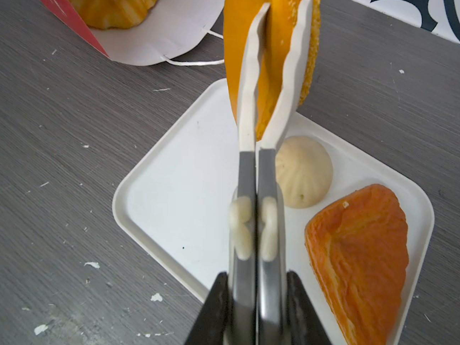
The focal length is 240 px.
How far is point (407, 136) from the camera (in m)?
0.32
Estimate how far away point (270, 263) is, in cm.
7.5
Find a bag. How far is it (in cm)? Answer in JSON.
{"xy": [185, 16], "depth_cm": 39.3}
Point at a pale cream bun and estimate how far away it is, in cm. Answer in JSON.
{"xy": [304, 171], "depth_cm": 24.8}
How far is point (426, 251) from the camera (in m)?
0.26
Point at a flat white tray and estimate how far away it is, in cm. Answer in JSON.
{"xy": [178, 205], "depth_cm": 27.2}
